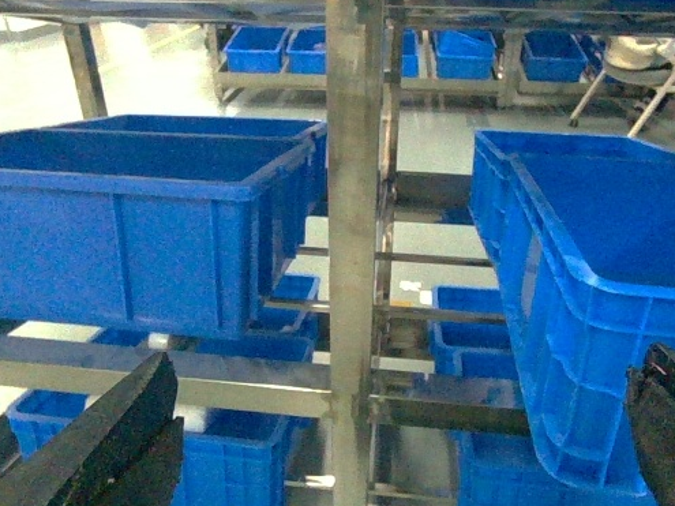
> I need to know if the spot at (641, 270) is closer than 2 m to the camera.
Yes
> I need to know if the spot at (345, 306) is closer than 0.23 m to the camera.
No
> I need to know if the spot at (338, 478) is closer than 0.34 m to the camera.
No
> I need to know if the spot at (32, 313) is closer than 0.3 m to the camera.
No
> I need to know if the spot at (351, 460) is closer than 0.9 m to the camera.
Yes
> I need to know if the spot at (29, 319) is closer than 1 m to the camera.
Yes
